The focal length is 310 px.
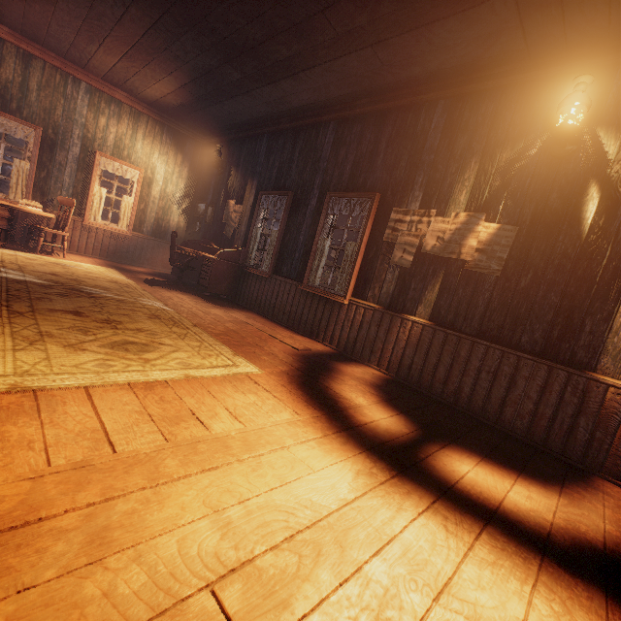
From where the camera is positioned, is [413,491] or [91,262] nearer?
[413,491]

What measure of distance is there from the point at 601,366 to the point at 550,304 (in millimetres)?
689

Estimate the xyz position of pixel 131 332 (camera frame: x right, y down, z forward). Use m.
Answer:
(-1.74, 0.21, 3.01)

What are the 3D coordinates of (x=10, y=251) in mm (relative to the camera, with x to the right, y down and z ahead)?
(-5059, -989, 5230)

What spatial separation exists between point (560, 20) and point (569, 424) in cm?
380

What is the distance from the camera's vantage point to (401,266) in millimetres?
4316

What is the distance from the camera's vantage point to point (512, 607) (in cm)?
122

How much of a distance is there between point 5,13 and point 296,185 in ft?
18.8

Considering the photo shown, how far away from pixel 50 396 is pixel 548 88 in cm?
521

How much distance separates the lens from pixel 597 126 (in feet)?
9.99

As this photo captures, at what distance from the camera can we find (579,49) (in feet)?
10.3

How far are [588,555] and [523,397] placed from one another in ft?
5.69

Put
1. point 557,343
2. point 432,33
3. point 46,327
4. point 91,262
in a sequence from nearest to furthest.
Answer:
1. point 46,327
2. point 557,343
3. point 432,33
4. point 91,262

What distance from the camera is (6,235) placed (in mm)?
5832

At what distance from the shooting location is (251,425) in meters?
2.02

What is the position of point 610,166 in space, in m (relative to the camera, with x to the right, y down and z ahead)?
(2.85, -1.37, 2.95)

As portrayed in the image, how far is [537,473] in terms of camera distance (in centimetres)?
247

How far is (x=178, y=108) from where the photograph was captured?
7301 millimetres

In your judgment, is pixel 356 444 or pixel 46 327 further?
pixel 46 327

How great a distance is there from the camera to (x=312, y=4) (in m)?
3.49

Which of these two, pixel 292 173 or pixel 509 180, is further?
pixel 292 173

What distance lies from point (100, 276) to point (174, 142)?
16.2ft

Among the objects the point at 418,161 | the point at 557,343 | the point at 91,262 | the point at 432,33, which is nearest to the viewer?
the point at 557,343
